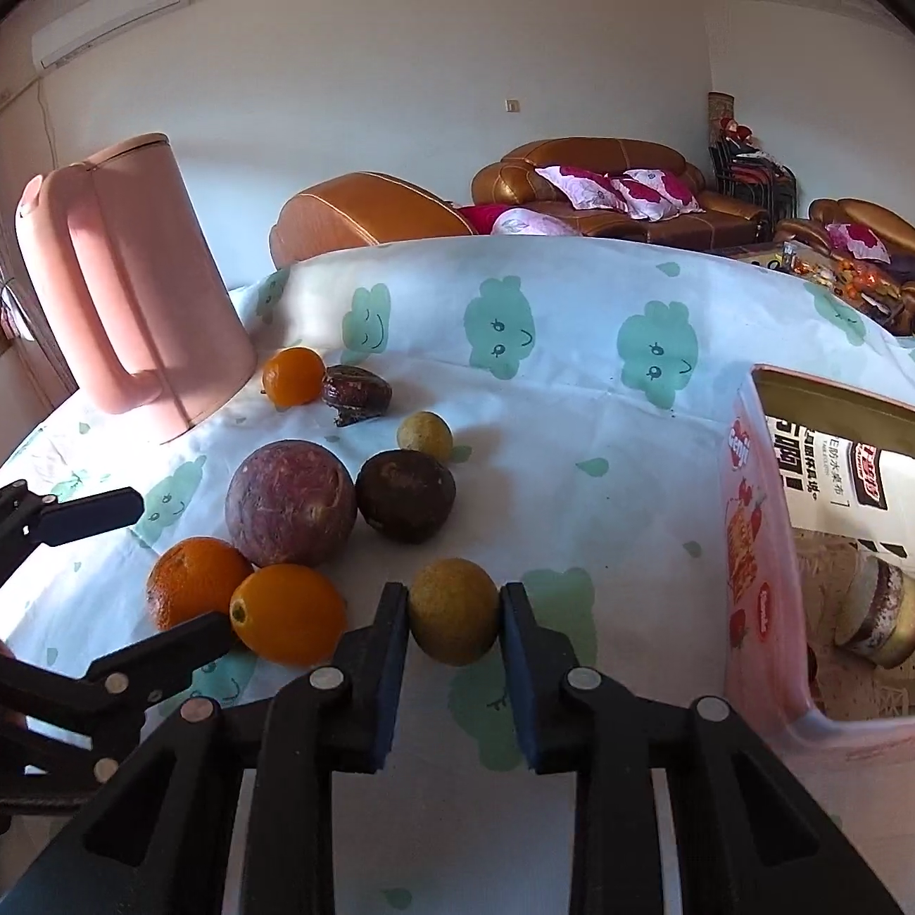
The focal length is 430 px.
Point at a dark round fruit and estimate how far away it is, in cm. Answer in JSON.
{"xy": [405, 495], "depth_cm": 16.1}
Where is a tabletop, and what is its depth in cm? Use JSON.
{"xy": [586, 493], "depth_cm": 17.2}
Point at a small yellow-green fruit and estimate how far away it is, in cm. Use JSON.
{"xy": [454, 611], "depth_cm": 10.8}
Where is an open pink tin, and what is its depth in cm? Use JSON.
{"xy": [755, 564], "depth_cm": 10.9}
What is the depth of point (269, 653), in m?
0.119
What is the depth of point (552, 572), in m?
0.150
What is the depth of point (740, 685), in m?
0.096
